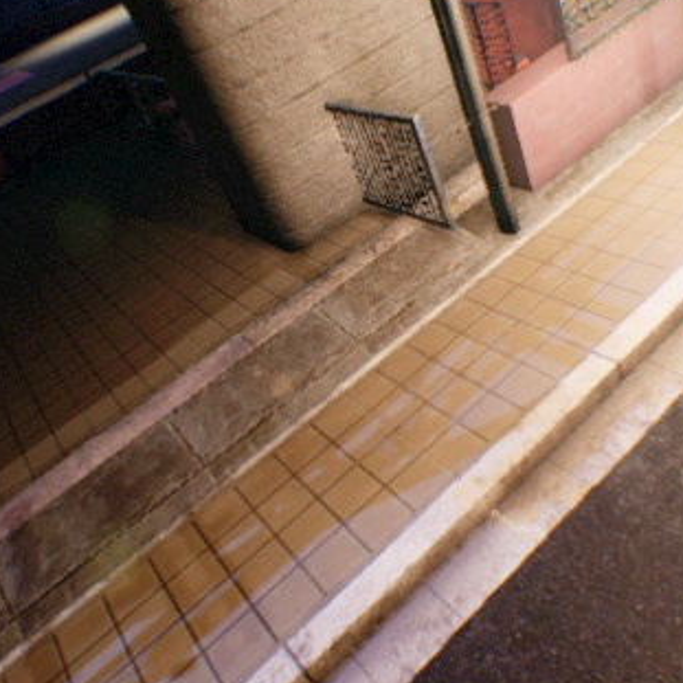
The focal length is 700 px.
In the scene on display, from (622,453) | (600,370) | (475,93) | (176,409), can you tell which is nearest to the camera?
(622,453)

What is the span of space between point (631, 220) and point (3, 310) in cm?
765

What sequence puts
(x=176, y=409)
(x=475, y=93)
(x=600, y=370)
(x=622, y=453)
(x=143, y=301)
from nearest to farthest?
1. (x=622, y=453)
2. (x=600, y=370)
3. (x=475, y=93)
4. (x=176, y=409)
5. (x=143, y=301)

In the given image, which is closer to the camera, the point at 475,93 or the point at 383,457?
the point at 383,457

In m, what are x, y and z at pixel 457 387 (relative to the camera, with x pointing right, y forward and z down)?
(0.89, 5.31, 0.33)

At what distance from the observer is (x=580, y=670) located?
373cm

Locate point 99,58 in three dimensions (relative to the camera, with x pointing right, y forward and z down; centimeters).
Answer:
(-789, 2286, -939)

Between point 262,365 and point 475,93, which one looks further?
point 262,365

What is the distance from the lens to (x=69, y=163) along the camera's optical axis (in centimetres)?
1381

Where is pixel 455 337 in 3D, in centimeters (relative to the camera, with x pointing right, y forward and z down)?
(95, 575, -6)

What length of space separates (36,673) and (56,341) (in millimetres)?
4013

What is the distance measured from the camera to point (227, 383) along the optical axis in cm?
614

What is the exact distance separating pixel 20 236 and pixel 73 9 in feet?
87.7

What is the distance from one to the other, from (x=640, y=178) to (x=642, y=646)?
14.3 feet

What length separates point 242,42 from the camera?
6.31 metres

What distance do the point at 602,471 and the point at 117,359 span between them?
480cm

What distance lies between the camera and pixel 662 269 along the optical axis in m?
5.41

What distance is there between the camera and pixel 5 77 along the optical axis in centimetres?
2734

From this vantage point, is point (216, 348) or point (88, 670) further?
point (216, 348)

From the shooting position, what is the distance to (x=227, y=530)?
5142mm

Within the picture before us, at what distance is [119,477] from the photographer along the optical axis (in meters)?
5.77

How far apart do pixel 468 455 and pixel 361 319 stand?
1886 millimetres

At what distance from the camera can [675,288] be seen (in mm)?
5190
